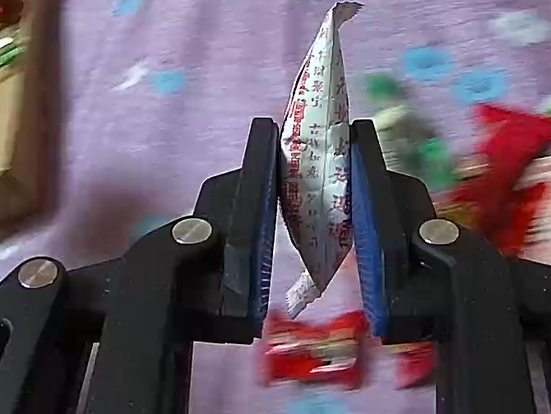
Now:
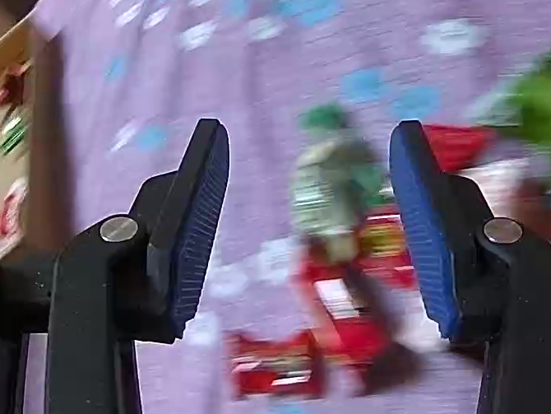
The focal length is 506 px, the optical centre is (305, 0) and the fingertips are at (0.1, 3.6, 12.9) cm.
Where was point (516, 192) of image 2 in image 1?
out of view
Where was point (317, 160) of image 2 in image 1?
[381, 127]
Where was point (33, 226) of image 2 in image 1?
[18, 154]
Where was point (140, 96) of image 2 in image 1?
[155, 36]
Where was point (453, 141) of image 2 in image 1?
[523, 128]
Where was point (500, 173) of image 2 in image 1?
out of view
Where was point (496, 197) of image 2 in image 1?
out of view
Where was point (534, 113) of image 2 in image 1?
out of view
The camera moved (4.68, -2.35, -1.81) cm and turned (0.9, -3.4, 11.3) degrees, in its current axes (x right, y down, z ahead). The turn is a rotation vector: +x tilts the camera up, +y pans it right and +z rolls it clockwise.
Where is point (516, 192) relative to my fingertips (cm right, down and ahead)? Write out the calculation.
In image 1: out of view, so can't triangulate
Depth ≈ 14.9 cm
Right of the camera ≈ 7.0 cm
Down from the camera ≈ 6.4 cm
From the fingertips = (right, down, depth) - fingertips = (7.0, 6.4, 14.9) - (0.1, 3.6, 12.9) = (6.9, 2.8, 2.0) cm
Between the fingers? no
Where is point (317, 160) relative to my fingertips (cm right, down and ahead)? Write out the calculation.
In image 1: (381, 127)
Lens distortion: small
Without the rotation = (381, 127) rotated by (-0.9, 3.4, -11.3) degrees = (437, 116)
Parallax in x = 437 - 317 = 120 px
Pixels from centre = 437 - 305 = 132 px
Depth = (focal length * move right - pixels from centre * move ahead) / parallax = (506 * 4.68 - 132 * (-1.81)) / 120 = (2368.08 - (-238.92)) / 120 = 2607 / 120 = 21.7 cm
Right of the camera ≈ 0.5 cm
Down from the camera ≈ 7.1 cm
From the fingertips = (right, down, depth) - fingertips = (0.5, 7.1, 21.7) - (0.1, 3.6, 12.9) = (0.4, 3.5, 8.8) cm
Between the fingers? no
